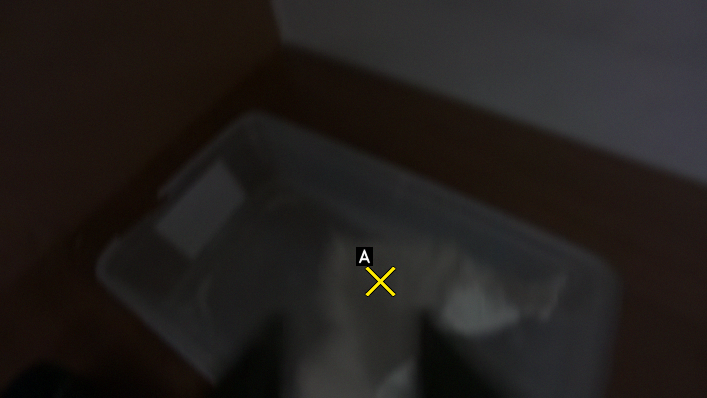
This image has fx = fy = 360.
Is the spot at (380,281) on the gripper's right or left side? right
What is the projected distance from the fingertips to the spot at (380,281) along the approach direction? 20.5 cm
